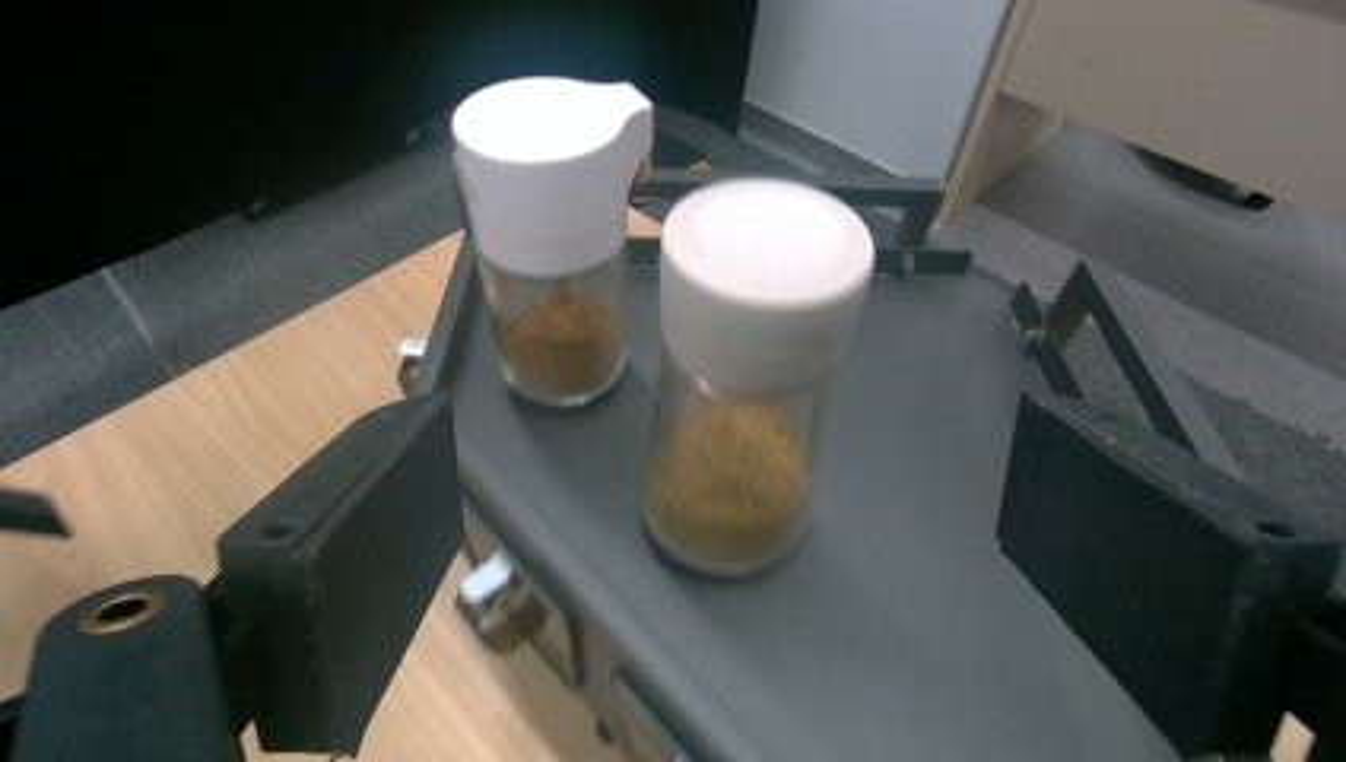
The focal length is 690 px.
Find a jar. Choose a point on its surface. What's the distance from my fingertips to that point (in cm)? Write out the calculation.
Where the fingertips would meet: pixel (726, 421), depth ~ 11.2 cm
Jar: pixel (769, 246), depth ~ 22.3 cm
Ahead = object depth - fingertip depth = 22.3 - 11.2 = 11.1 cm
Right of the fingertips ~ 2.3 cm
Down from the fingertips ~ -5.0 cm
Total distance = sqrt(ahead**2 + right**2 + down**2) = sqrt(11.1**2 + 2.3**2 + (-5.0)**2) = 12.4 cm
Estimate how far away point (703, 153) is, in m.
1.83
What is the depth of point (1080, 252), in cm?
165.5
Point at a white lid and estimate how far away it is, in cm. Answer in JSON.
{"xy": [553, 134], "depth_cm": 26.7}
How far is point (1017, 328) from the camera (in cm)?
40.7
